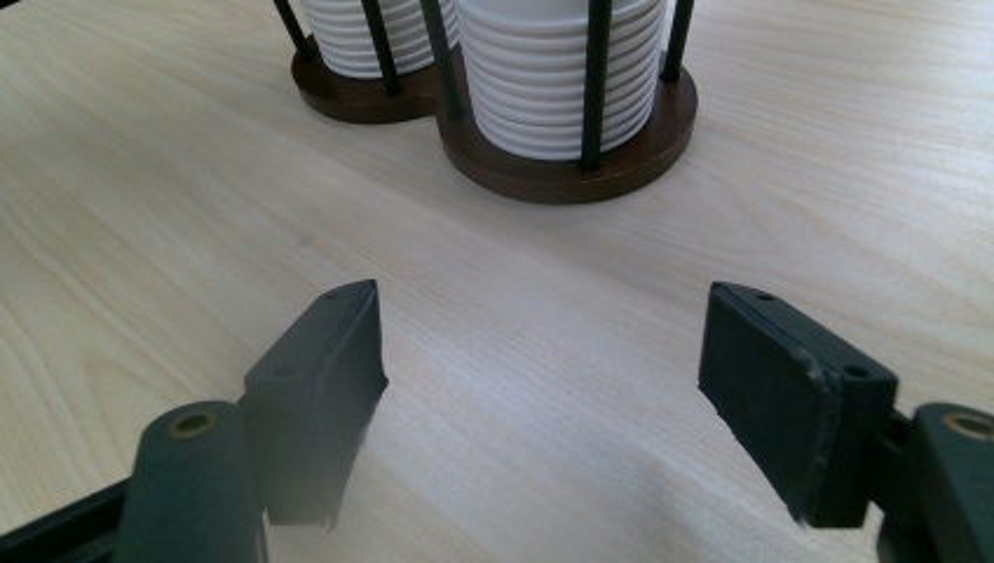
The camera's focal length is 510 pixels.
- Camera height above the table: 0.14 m
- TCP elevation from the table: 0.04 m
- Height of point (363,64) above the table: 0.02 m
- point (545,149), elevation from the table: 0.02 m
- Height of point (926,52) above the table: 0.00 m
